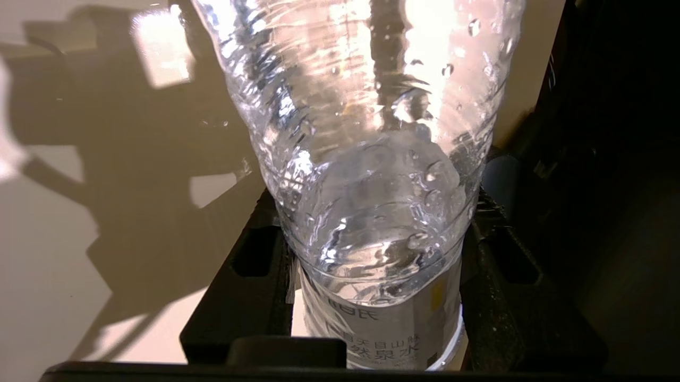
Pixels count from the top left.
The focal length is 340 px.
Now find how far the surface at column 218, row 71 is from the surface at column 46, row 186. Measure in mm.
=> About 55 millimeters.
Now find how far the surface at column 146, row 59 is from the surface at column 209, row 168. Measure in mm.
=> About 37 millimeters.
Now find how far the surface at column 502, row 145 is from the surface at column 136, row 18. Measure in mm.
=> About 188 millimeters.
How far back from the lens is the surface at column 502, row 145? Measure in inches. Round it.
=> About 8 inches.
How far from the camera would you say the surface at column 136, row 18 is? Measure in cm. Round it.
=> About 8 centimeters.
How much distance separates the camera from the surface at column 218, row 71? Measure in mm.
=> About 99 millimeters.
